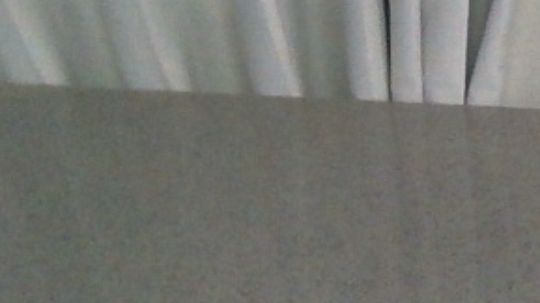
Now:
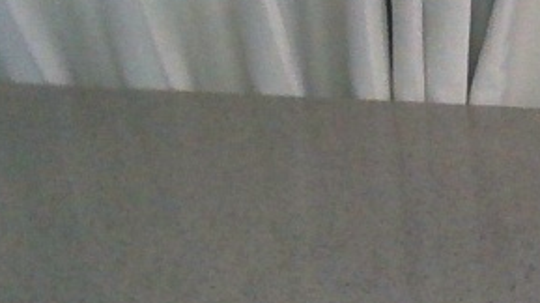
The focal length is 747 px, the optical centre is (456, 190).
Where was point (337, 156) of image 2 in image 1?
[335, 156]
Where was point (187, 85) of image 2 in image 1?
[186, 85]
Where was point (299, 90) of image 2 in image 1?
[298, 91]
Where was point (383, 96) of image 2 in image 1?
[382, 96]
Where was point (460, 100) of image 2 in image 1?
[458, 100]
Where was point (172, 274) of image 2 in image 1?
[171, 274]
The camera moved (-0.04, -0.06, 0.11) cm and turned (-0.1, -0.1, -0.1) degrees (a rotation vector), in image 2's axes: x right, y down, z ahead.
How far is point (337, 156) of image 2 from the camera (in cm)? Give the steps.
In image 1: (335, 156)
Lens distortion: small
Corrected for the turn = (335, 156) rotated by (0.1, 0.1, 0.1) degrees = (336, 154)
Disparity in y = 154 - 156 = -2 px, too small to triangulate
Depth by eye ≈ 61.1 cm
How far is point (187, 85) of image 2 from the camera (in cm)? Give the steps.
In image 1: (186, 85)
Lens distortion: small
Corrected for the turn = (186, 85) rotated by (0.1, 0.1, 0.1) degrees = (188, 83)
Disparity in y = 83 - 85 = -2 px, too small to triangulate
Depth by eye ≈ 75.4 cm
